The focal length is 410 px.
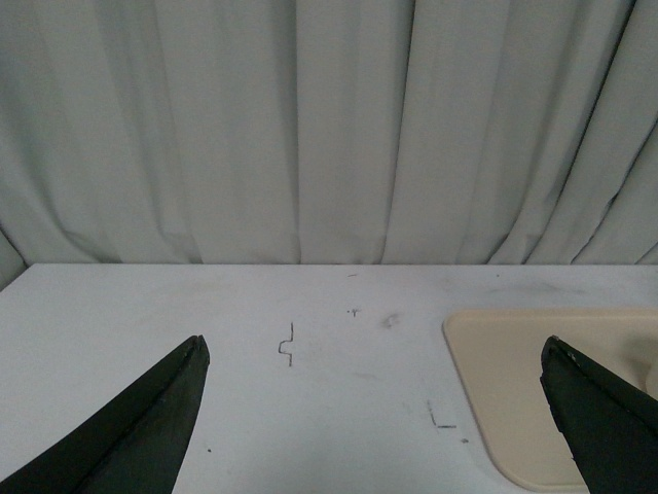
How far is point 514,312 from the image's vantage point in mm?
504

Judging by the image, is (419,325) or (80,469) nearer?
(80,469)

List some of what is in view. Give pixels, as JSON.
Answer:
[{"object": "plate", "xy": [514, 381]}]

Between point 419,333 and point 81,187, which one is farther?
point 81,187

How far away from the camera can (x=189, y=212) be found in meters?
0.528

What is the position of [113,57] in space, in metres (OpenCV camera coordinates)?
(-0.222, -0.202, 0.420)

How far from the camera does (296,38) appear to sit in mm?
427

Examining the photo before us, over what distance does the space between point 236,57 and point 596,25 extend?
0.377 metres

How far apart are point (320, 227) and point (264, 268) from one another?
111 millimetres

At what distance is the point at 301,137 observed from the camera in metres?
0.472

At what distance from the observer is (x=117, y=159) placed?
18.93 inches

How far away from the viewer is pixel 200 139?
47.0 centimetres

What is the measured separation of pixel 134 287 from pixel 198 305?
0.104 metres

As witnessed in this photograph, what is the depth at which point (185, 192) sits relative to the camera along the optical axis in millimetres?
511

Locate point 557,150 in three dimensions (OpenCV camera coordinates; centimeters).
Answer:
(28.2, -12.6, 50.1)

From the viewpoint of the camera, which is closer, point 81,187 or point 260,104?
point 260,104

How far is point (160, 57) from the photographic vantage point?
1.412 ft

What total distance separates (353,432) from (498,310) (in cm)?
25.0
